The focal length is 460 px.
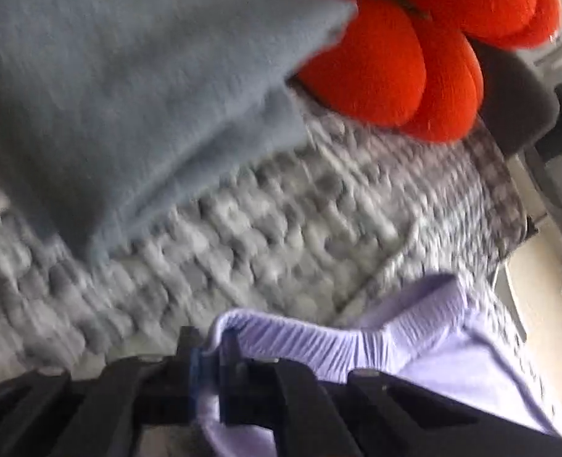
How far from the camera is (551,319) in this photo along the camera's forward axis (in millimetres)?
1531

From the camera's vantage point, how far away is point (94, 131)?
0.103m

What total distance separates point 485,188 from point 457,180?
4.91 inches

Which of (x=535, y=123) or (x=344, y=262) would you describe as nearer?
(x=344, y=262)

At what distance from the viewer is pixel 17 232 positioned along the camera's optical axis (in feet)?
0.616

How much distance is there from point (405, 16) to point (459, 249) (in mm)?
248

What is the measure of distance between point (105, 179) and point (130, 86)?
0.028 m

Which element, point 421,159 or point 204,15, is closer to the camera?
point 204,15

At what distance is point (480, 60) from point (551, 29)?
0.193 metres

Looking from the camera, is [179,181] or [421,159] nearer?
[179,181]

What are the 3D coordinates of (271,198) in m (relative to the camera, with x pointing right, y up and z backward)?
(-0.006, 0.019, -0.290)

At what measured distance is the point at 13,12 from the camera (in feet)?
0.332

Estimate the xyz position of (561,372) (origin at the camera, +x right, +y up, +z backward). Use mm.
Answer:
(1031, -503, -1382)

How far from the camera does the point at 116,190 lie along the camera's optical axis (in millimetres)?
103

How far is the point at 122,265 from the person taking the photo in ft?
0.699

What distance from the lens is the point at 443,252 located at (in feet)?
1.225

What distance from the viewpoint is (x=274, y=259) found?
266 millimetres

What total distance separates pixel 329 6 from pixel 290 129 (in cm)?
5.4

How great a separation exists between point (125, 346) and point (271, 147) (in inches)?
4.22

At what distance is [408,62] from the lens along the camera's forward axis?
1.226ft

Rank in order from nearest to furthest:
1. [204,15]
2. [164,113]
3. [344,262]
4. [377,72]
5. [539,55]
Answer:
[164,113], [204,15], [344,262], [377,72], [539,55]

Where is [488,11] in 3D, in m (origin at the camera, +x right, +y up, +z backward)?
(0.182, 0.178, -0.330)

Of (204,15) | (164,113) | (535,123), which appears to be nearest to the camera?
(164,113)
